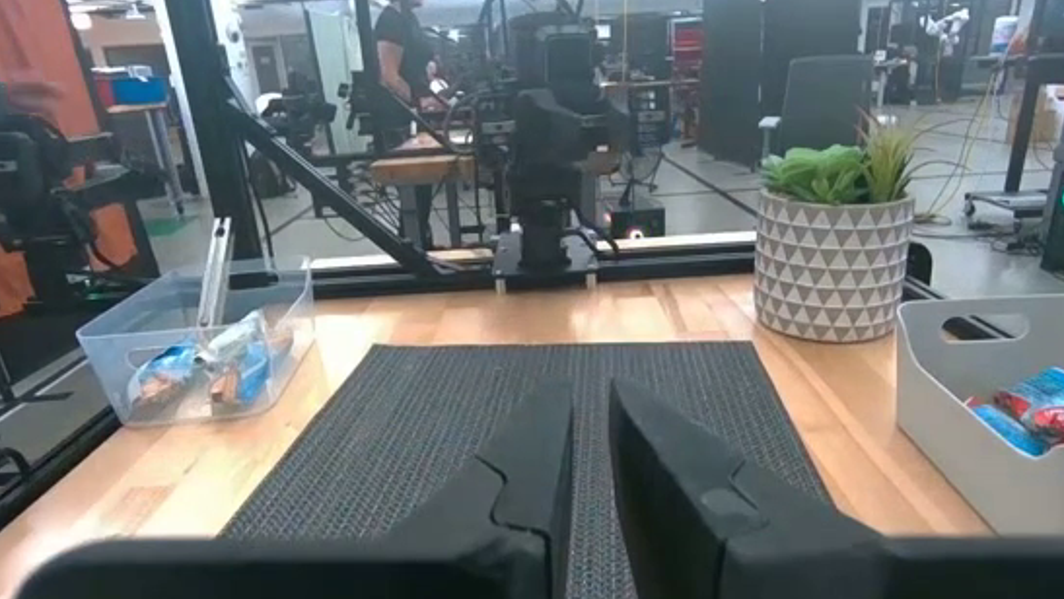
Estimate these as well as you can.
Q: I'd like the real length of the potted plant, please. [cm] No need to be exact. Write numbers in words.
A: Seventeen centimetres
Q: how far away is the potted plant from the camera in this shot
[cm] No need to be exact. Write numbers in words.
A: Fifty-four centimetres
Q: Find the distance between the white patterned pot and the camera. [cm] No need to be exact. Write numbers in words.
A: Fifty-three centimetres
